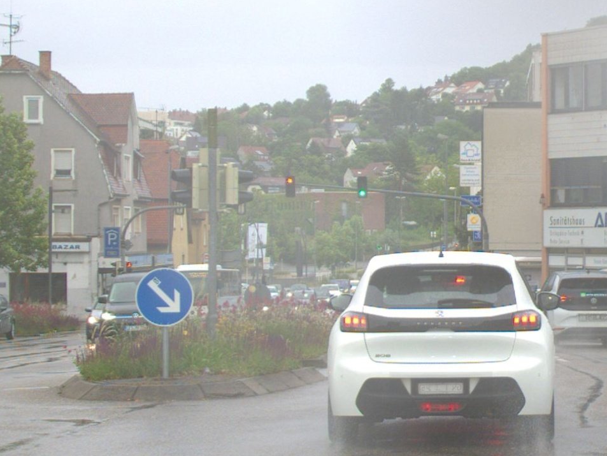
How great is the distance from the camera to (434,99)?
22506mm

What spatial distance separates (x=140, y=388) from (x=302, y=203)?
2.51 metres

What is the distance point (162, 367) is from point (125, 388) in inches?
36.0

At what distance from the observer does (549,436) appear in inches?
598

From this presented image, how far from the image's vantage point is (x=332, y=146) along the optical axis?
22599 millimetres

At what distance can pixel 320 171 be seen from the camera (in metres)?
22.6

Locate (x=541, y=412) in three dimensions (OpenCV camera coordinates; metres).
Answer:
(1.66, 1.28, 15.15)

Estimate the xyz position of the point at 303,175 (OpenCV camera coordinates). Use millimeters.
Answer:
(2, -543, 22637)

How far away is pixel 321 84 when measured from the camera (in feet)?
73.8

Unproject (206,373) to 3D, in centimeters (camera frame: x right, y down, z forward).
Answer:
(-101, 150, 2281)

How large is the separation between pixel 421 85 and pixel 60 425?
5.73 meters

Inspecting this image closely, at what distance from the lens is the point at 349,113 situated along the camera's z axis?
22.6 metres

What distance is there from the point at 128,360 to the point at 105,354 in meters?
1.43

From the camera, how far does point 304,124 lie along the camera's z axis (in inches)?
887

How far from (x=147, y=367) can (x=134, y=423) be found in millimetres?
4048

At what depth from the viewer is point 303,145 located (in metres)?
22.6

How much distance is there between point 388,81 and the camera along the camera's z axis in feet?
73.7

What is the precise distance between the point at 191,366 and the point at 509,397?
811cm
